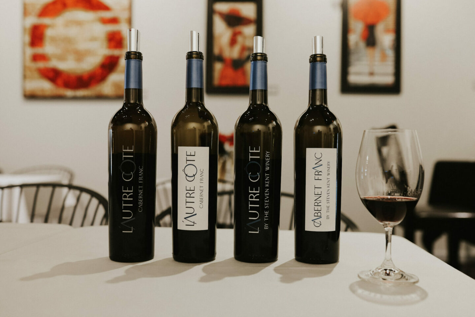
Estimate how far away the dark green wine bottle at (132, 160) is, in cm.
57.4
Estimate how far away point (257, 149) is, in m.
0.579
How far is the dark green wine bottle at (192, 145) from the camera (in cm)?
57.4
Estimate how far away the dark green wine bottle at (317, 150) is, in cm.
58.3
